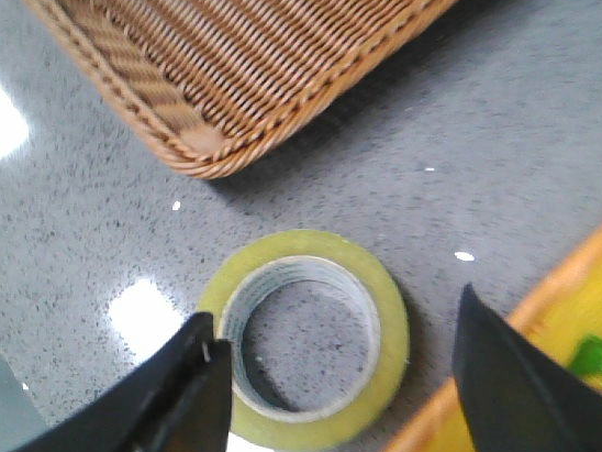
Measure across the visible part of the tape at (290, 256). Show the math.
Real size ≈ 10.6 cm
Opposite edges: (280, 233), (339, 443)
Size in the image = √((339 - 280)² + (443 - 233)²) = 218 px
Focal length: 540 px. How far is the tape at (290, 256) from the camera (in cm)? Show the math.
Depth = focal length · real size / size in the image = 540 · 10.6 / 218 = 26.3 cm
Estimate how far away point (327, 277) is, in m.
0.313
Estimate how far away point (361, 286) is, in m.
0.280
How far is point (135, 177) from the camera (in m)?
0.354
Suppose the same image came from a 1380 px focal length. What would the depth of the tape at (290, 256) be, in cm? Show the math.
Depth = focal length · real size / size in the image = 1380 · 10.6 / 218 = 67.1 cm
